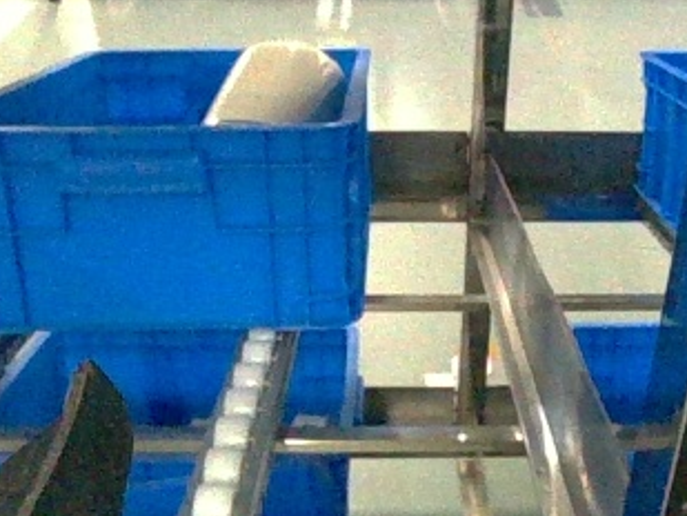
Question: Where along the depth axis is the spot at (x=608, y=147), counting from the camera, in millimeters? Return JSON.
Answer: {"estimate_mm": 1069}

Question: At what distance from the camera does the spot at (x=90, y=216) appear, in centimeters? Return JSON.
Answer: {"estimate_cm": 67.0}

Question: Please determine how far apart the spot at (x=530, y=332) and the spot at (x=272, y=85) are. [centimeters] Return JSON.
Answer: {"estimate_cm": 38.7}

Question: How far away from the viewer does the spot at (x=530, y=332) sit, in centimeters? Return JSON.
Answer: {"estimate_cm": 72.5}

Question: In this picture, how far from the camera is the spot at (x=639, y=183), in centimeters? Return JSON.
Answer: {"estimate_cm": 105.0}

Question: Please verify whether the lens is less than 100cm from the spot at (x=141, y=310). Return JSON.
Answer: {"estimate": true}

